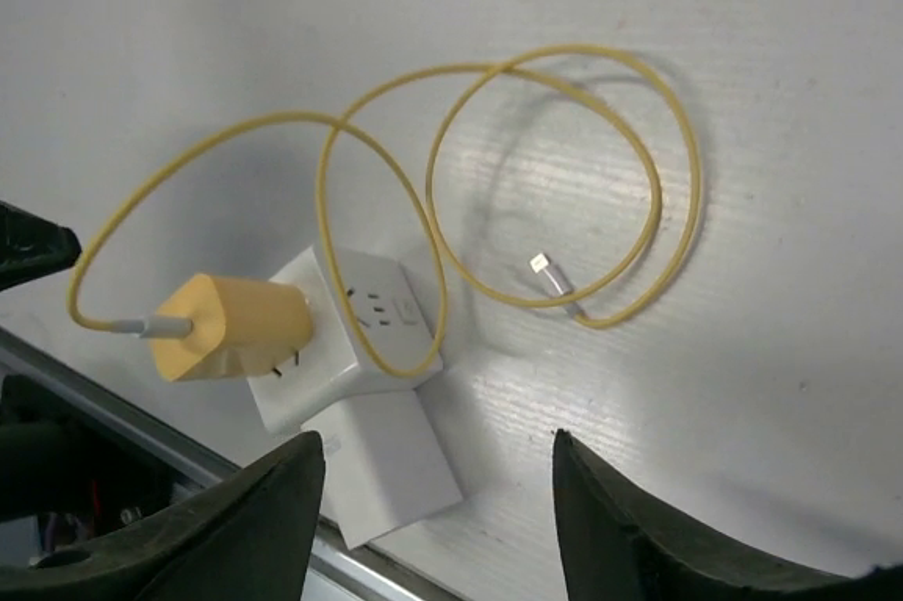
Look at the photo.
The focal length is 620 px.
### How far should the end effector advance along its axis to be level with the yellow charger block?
3 in

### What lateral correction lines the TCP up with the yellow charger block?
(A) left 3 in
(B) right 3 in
A

